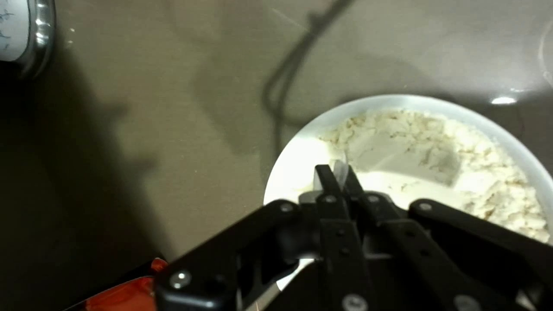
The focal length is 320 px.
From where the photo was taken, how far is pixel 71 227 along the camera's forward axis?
0.47m

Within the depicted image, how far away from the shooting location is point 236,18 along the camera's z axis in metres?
0.30

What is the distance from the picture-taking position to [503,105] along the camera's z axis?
20.4 centimetres

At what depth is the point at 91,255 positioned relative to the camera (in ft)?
1.45

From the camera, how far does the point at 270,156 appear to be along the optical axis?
0.29 m

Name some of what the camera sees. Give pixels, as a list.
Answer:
- powder (488, 172)

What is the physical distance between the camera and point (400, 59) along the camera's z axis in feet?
0.76

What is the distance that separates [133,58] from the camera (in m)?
0.38

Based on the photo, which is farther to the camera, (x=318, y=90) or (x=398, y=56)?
(x=318, y=90)

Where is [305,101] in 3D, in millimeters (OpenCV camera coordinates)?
(23, -47, 273)

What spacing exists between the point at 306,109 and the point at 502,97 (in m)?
0.14

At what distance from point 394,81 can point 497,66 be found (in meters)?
0.06

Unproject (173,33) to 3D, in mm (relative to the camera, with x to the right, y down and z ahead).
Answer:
(-113, -132, 342)

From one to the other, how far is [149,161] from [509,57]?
0.36 meters

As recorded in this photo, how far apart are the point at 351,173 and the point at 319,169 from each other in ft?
0.05

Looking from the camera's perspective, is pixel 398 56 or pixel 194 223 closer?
pixel 398 56

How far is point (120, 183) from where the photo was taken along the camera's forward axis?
1.343 ft

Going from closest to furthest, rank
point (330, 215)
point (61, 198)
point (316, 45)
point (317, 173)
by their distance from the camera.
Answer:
point (330, 215)
point (317, 173)
point (316, 45)
point (61, 198)
